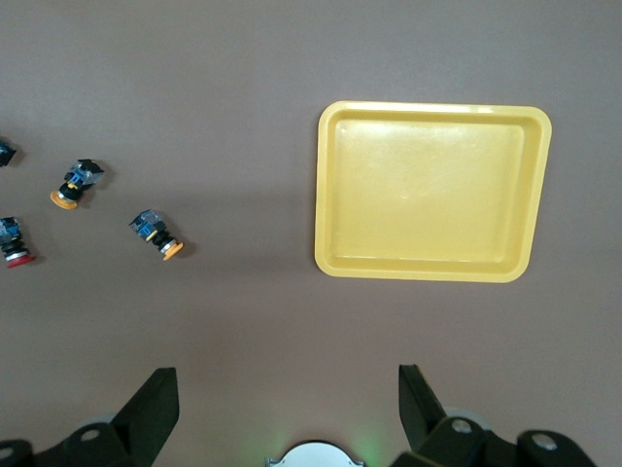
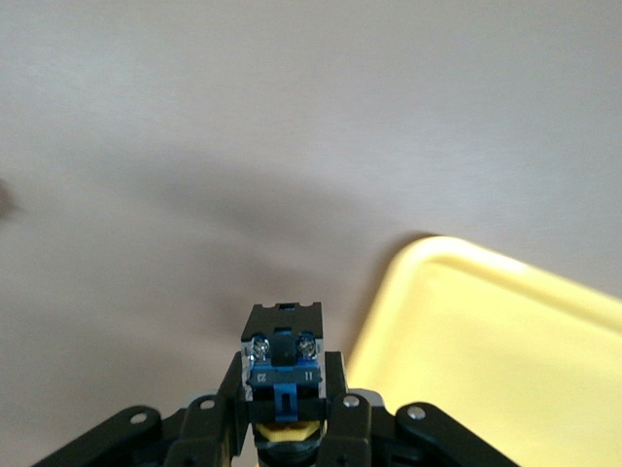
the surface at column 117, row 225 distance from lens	12.5 in
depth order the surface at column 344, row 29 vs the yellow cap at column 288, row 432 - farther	the surface at column 344, row 29
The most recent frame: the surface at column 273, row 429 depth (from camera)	4.8 in
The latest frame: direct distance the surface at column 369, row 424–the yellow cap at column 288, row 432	1.2 in
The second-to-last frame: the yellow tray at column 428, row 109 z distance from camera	21.1 in
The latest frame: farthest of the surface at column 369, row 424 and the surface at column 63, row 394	the surface at column 63, row 394
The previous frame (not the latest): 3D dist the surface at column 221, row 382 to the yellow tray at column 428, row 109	22.7 in
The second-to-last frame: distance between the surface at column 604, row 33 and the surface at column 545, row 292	15.3 in
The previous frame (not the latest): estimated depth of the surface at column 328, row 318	25.3 in
